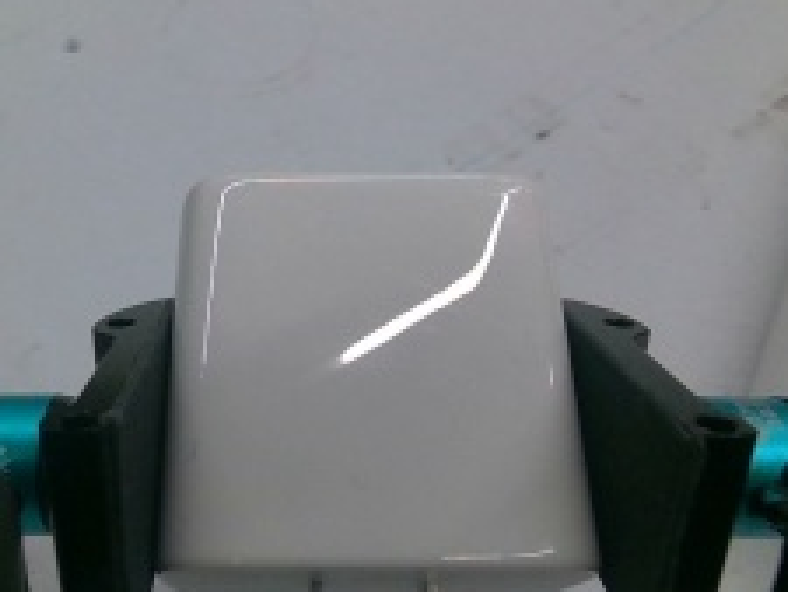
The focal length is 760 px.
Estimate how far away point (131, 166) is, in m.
0.220
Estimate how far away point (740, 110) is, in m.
0.225
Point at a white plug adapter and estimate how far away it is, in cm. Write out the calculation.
Position in the image: (372, 453)
Edge pixels: (173, 387), (572, 387)
Apparent span = 572 - 173 = 399 px
Actual span ≈ 5.1 cm
Depth = focal length * actual span / apparent span = 760 * 5.1 / 399 = 9.7 cm
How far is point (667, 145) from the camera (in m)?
0.219
